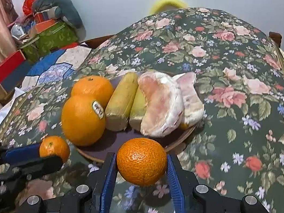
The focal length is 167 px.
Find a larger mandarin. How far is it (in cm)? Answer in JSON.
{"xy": [142, 161], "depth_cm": 10.2}
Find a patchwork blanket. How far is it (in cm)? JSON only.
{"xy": [59, 65], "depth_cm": 85.7}
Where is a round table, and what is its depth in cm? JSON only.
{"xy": [266, 111], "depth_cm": 19.0}
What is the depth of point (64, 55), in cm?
90.7
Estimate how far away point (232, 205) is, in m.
0.064
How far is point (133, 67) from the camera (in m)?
0.365
